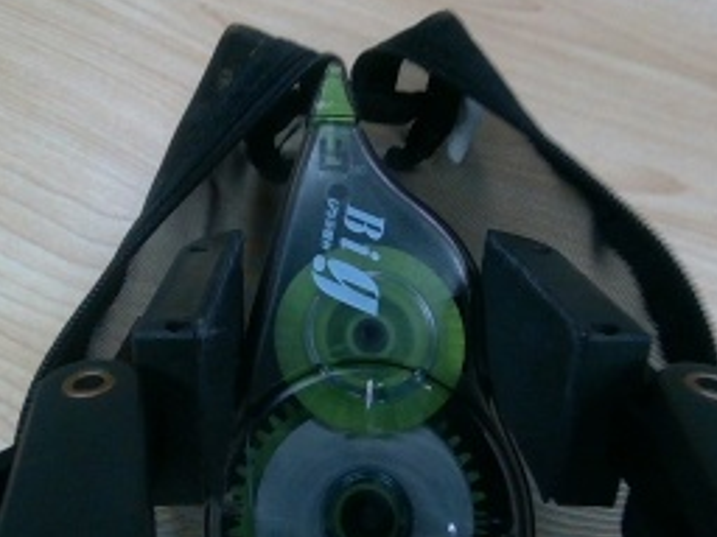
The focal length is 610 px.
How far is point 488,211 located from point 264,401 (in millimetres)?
140

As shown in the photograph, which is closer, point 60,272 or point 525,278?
point 525,278

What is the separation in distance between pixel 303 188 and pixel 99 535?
0.060 meters

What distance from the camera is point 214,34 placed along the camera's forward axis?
23.1cm

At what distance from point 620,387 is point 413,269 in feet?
0.102

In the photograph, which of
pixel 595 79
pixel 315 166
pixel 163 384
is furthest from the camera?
pixel 595 79

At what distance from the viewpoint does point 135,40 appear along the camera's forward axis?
22.6cm

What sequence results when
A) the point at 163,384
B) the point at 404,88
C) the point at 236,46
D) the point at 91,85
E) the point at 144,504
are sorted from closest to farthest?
the point at 144,504
the point at 163,384
the point at 236,46
the point at 404,88
the point at 91,85

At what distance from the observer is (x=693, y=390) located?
0.230ft

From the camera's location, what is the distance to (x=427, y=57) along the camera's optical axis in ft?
0.481

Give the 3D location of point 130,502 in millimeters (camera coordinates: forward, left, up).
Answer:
(50, 19, -20)

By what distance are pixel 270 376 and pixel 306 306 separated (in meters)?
0.011

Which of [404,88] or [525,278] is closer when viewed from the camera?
[525,278]

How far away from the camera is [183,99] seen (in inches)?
8.49

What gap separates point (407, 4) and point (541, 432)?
208mm

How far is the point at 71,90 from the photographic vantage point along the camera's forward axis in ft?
0.700

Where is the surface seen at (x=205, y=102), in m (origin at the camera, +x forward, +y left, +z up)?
(0.140, 0.036, 0.039)

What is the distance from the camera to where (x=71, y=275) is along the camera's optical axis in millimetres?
183

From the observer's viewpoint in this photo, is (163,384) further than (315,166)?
No

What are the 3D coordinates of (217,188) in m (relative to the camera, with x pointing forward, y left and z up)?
(0.200, 0.048, 0.027)

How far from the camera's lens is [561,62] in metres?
0.238

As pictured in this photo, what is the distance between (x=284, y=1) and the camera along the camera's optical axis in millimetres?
241
